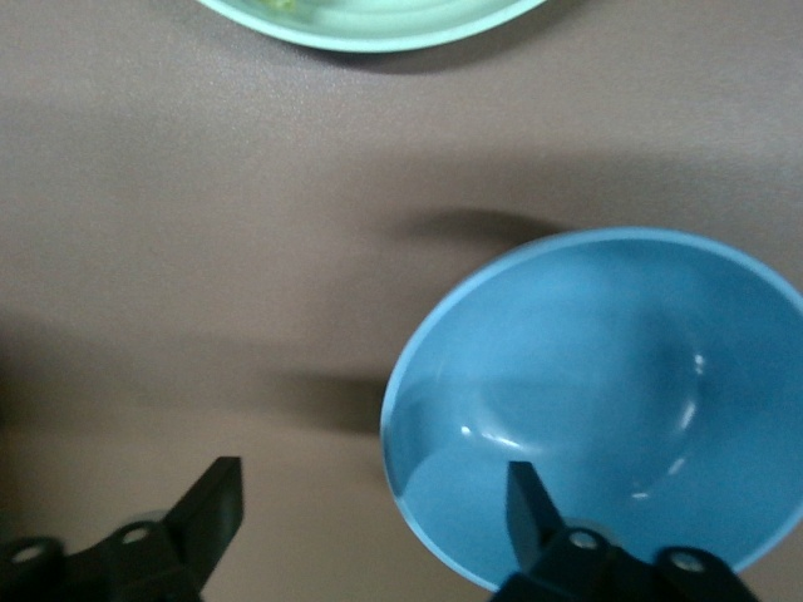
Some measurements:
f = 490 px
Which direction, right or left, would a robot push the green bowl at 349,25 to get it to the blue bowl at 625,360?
right
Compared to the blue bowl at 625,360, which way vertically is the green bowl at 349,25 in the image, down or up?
up
